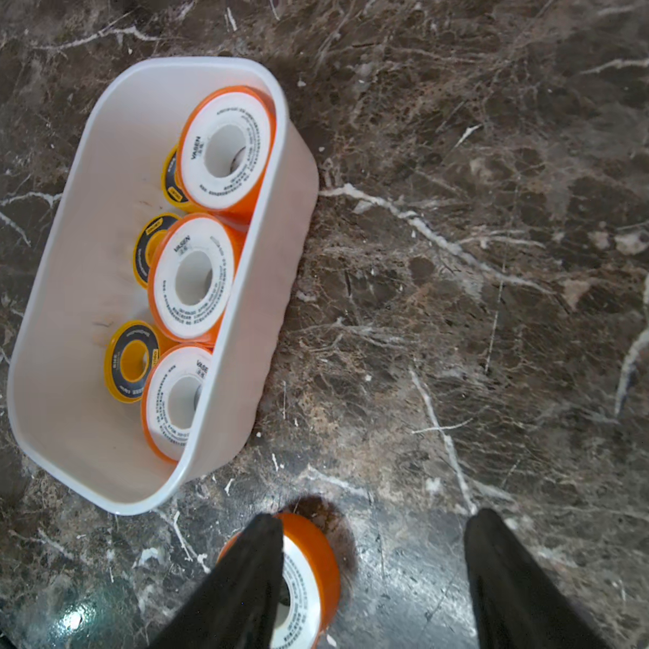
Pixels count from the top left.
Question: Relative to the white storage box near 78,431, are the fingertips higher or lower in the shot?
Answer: In the shot, the fingertips appear lower than the white storage box near 78,431.

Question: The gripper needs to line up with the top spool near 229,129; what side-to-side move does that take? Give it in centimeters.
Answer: 9 centimeters left to line up with the top spool near 229,129.

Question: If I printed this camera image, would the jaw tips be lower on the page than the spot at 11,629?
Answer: No.

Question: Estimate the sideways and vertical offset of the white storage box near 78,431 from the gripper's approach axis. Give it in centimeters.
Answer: The in-plane displacement from the gripper axis to the white storage box near 78,431 amounts to 20 centimeters left and 8 centimeters down.

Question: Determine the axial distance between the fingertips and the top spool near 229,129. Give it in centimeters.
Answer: Approximately 18 centimeters.

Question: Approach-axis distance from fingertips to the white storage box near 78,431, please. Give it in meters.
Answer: It's 0.12 meters.

